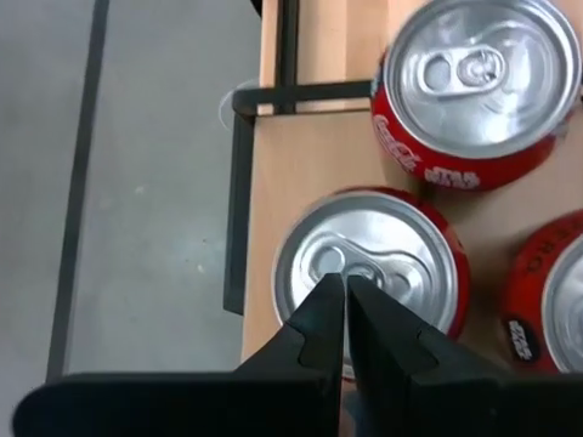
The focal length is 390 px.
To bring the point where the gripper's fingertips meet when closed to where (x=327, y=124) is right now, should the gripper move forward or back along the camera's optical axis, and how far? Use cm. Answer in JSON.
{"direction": "forward", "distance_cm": 13.5}

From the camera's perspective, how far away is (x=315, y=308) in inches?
3.15

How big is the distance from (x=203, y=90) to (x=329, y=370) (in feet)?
4.909

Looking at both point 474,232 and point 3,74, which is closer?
point 474,232

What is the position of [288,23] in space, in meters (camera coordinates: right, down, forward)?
(-0.003, -0.208, 0.420)

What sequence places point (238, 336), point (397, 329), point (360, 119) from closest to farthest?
point (397, 329) < point (360, 119) < point (238, 336)

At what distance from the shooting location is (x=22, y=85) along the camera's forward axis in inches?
66.78

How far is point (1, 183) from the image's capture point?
5.419 ft

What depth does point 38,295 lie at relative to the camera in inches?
59.99

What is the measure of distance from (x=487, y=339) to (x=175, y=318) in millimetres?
1260

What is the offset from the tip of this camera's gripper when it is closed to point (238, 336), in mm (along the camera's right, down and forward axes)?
(-181, 357, 1147)

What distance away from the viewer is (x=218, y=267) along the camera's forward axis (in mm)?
1309

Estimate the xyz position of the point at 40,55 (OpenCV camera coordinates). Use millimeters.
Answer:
(-1053, -687, 1692)

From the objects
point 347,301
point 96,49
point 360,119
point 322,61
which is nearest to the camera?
point 347,301

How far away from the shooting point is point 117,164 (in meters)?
1.498

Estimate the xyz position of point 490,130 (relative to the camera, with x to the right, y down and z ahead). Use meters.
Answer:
(0.056, -0.025, 0.108)

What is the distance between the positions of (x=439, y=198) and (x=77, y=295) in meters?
1.548

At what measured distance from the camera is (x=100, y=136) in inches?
60.69

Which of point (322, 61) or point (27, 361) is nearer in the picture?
point (322, 61)

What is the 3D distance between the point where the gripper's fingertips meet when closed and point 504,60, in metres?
0.080

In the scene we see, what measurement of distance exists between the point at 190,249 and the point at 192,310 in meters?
0.203

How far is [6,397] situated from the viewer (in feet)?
4.934

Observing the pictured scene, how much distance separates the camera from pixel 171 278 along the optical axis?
4.457 feet

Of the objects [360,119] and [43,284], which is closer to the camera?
[360,119]

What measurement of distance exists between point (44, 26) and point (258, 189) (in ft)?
6.423

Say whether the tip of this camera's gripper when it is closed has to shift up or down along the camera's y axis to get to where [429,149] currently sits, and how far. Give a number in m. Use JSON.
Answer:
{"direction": "up", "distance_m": 0.040}

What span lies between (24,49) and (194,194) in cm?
108.6
